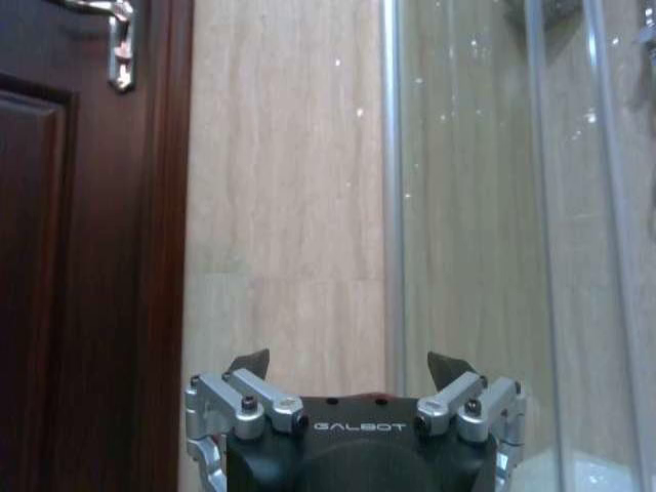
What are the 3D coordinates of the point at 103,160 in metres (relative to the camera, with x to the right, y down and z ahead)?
(-0.452, -0.127, 0.639)

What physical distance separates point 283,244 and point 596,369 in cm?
57.4

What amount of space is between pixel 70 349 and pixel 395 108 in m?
0.814

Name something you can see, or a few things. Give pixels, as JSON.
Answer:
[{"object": "shower glass", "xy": [461, 154]}]

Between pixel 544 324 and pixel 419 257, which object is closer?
pixel 544 324

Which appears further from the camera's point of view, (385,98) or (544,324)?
(385,98)

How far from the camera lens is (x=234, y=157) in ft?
2.234

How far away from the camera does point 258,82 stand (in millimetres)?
726

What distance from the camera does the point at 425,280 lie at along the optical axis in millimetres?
793

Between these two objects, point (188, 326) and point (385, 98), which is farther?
point (385, 98)

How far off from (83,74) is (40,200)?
198mm

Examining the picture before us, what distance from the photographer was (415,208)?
829mm

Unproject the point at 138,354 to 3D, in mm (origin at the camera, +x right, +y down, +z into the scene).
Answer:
(-343, 139, 573)

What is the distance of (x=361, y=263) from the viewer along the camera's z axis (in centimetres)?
81.9

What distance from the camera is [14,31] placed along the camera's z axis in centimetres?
59.1

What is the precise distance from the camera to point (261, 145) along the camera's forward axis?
716mm

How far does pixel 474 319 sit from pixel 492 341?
51 millimetres

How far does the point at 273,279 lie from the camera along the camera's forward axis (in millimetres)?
698
